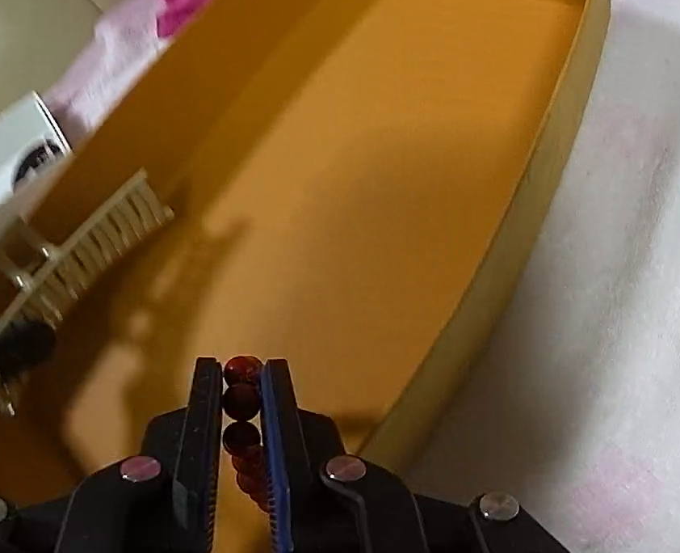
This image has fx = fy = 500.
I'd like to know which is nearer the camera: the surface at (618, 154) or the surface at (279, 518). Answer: The surface at (279, 518).
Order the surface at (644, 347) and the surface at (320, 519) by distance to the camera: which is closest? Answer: The surface at (320, 519).
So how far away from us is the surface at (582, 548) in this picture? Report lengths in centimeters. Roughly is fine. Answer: Around 13 cm.
